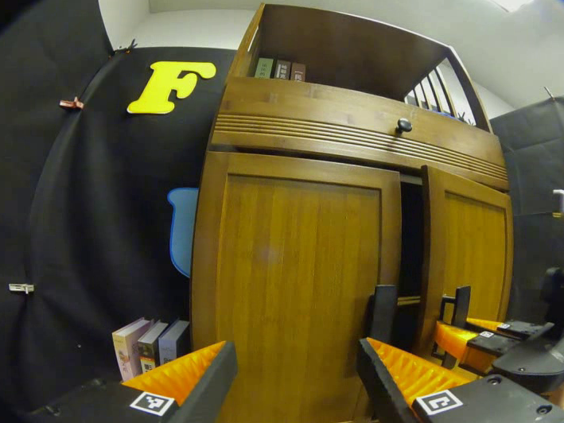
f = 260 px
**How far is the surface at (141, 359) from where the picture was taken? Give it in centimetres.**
~34.9 cm

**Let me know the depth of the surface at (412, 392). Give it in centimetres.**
~6.8 cm

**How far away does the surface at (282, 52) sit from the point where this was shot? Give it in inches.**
~26.2 in

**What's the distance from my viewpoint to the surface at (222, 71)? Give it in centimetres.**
~83.0 cm

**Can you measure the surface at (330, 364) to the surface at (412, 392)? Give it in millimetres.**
~261 mm

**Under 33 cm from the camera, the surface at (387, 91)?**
No

